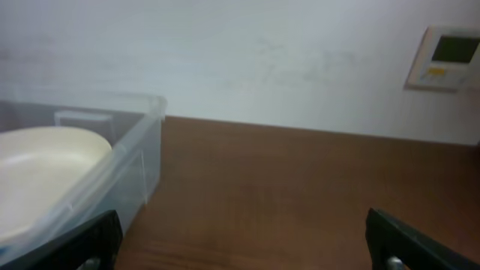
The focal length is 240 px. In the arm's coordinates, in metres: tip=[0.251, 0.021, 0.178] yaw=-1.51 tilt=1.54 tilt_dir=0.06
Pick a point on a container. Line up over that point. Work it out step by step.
Container: at (124, 116)
Spot straight below the gripper: below the picture
Error right in the picture ≈ -0.178 m
Error up in the picture ≈ 0.284 m
Picture right, in the arm's axes = (cos(yaw), sin(yaw)) = (cos(-1.51), sin(-1.51)) = (0.061, -0.998)
Picture up, in the arm's axes = (-sin(yaw), cos(yaw)) = (0.998, 0.061)
Move = error right * picture right + error up * picture up = -0.178 * (0.061, -0.998) + 0.284 * (0.998, 0.061) = (0.273, 0.195) m
Goal = tip + move = (0.251, 0.021) + (0.273, 0.195) = (0.524, 0.216) m
Length of the move = sqrt(0.273^2 + 0.195^2) = 0.335 m
Lined up before moving (within 0.02 m)? 0.335 >= 0.02, so no
